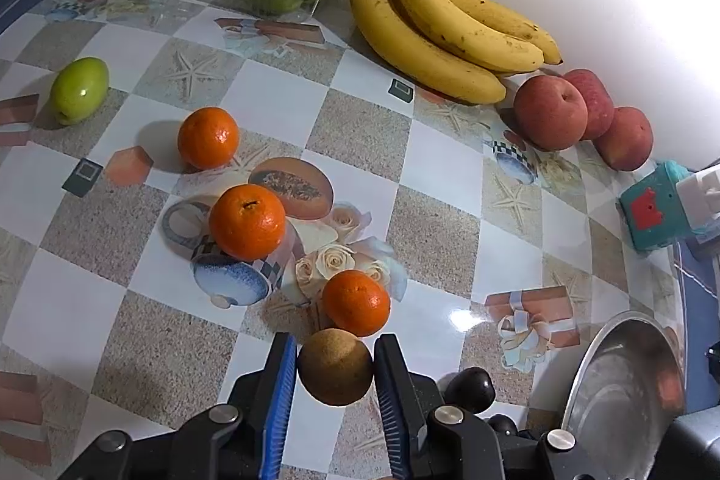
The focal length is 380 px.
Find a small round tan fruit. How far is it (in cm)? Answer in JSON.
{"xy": [332, 361], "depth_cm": 11.5}
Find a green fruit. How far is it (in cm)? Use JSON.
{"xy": [78, 91], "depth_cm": 18.1}
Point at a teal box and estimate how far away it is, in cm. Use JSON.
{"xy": [651, 204], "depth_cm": 28.5}
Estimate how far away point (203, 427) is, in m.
0.072
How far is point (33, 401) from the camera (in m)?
0.141
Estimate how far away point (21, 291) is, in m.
0.159
